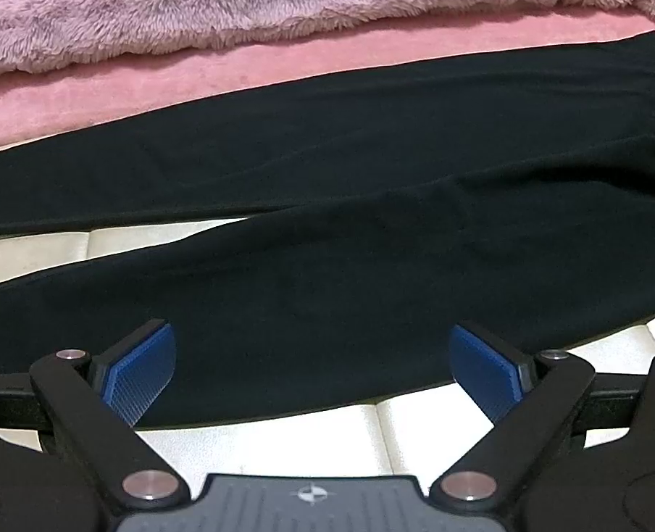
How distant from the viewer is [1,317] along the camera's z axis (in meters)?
0.341

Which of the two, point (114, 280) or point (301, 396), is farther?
point (114, 280)

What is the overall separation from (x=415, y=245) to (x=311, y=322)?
0.300 ft

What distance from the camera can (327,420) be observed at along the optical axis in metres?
0.300

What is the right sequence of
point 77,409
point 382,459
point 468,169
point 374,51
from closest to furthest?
point 77,409 → point 382,459 → point 468,169 → point 374,51

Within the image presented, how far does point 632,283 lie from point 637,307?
21 mm

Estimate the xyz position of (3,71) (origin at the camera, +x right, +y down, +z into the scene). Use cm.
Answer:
(-37.4, -21.5, 51.3)

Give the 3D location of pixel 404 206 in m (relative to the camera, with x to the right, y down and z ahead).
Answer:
(0.057, -0.043, 0.392)

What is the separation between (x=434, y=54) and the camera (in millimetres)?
545

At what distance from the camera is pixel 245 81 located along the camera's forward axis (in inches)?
21.01

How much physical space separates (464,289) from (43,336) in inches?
11.15

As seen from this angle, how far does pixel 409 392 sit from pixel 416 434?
27 millimetres

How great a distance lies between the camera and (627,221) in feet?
1.208

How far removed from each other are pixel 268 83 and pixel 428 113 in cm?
17.3

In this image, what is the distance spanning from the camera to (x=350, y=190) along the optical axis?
0.411m

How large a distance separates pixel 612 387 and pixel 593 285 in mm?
278

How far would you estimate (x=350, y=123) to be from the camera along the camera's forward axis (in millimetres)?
468

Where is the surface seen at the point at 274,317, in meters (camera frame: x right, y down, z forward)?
(-0.034, 0.033, 0.343)

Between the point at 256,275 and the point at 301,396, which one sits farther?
the point at 256,275

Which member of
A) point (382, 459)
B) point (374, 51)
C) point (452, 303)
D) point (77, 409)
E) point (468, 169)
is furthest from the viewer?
point (374, 51)

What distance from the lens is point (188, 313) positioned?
0.345m

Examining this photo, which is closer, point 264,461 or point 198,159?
point 264,461

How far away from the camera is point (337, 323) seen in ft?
1.109
